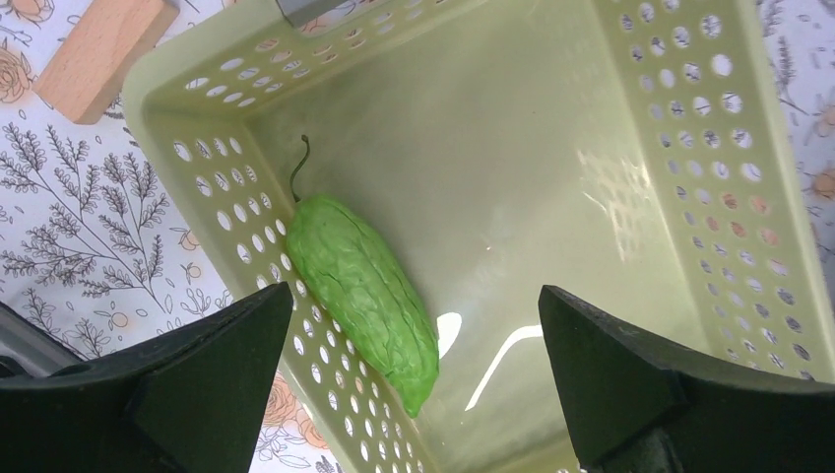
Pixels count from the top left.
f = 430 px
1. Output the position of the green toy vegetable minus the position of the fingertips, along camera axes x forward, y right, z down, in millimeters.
(46, -34, -13)
